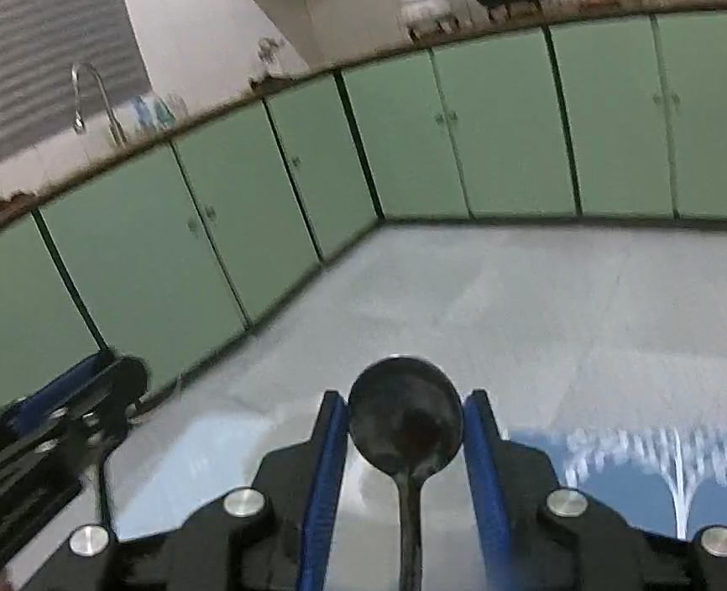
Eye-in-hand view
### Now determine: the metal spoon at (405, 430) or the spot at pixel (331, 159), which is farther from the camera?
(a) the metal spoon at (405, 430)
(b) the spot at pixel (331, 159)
b

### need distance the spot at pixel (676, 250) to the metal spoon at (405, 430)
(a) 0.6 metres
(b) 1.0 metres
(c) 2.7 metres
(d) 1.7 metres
d

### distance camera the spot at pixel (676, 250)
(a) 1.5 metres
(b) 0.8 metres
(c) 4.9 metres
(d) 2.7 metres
a

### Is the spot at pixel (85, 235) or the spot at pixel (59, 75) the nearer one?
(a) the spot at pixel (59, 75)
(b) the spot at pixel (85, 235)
b

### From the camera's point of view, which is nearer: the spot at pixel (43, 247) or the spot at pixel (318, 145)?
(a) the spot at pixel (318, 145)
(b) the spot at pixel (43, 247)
b

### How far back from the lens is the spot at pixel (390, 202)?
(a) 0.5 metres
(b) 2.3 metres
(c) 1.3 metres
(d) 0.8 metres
b

